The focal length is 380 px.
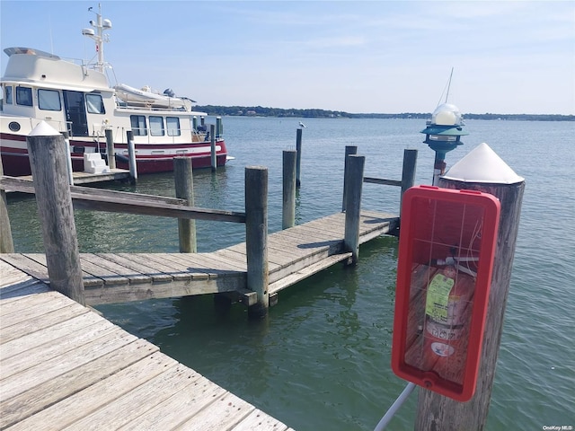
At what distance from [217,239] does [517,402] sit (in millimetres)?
7612

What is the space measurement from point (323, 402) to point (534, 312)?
184 inches

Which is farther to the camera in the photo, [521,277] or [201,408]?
[521,277]

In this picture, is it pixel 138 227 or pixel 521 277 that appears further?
pixel 138 227

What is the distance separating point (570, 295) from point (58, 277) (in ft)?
29.1

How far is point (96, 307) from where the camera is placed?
6.47 m

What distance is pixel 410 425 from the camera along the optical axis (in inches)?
172

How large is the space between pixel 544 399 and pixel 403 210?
15.6 feet

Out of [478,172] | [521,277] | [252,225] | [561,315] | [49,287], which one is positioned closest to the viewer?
[478,172]

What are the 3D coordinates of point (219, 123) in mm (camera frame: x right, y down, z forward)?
(-4334, -5883, 24234)

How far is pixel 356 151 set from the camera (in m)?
10.4

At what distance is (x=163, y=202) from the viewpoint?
219 inches

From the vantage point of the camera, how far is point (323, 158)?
103 ft

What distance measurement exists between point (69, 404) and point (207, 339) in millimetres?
3575

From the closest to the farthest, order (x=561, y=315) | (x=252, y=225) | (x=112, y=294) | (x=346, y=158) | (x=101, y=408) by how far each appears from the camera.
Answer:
(x=101, y=408) < (x=112, y=294) < (x=252, y=225) < (x=561, y=315) < (x=346, y=158)

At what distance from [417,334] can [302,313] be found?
4.77m

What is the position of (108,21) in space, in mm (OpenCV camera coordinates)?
(-9147, -9881, 19359)

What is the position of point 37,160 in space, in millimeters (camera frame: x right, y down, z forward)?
(-2016, -445, 3057)

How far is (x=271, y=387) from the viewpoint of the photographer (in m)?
4.88

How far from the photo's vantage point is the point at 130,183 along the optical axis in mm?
16922

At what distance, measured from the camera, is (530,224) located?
41.9 ft

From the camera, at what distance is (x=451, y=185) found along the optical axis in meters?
1.71

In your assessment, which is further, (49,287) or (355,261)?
(355,261)
